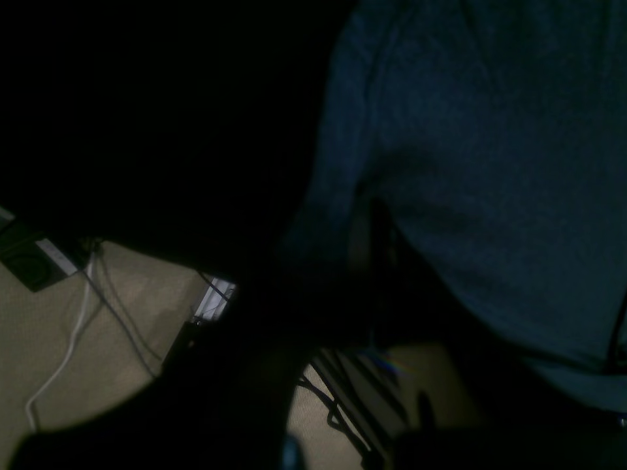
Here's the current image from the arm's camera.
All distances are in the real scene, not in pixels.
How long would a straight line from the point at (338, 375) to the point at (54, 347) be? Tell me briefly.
Close to 70.8cm.

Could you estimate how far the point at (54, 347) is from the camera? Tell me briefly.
80.4cm from the camera.

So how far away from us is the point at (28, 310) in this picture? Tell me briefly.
Somewhere near 76.5cm.

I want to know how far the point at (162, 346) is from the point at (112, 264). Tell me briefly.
Close to 23.4cm.

